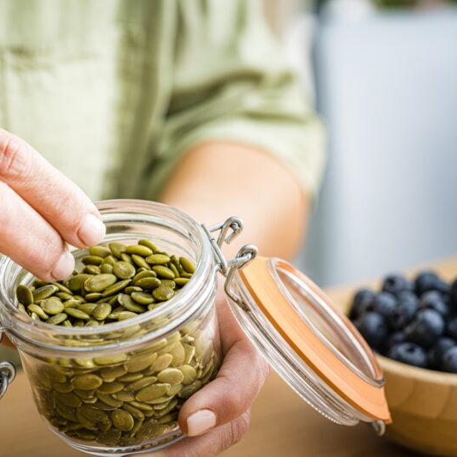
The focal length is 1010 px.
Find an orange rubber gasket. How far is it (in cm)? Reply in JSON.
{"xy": [309, 340], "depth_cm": 42.1}
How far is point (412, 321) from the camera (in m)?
0.498
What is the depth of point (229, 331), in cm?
45.1
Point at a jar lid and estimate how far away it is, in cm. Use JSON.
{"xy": [309, 342], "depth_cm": 41.9}
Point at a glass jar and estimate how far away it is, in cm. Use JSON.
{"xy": [166, 344], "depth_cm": 39.7}
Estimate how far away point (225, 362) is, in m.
0.429
